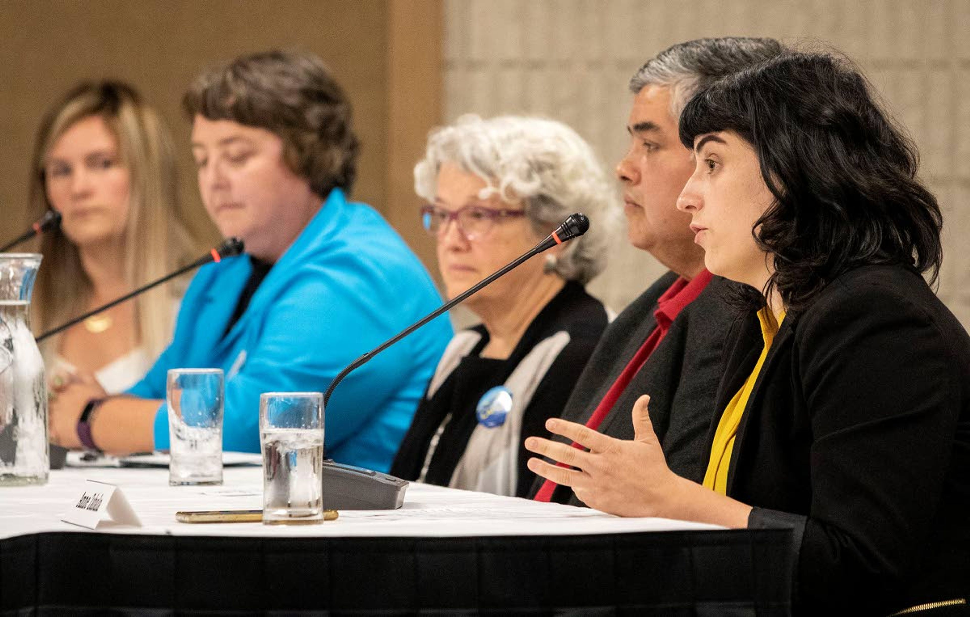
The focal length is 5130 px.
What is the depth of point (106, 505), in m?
5.850
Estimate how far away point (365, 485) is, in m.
6.069
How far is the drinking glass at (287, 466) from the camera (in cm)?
595.4
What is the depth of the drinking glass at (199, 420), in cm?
643.0
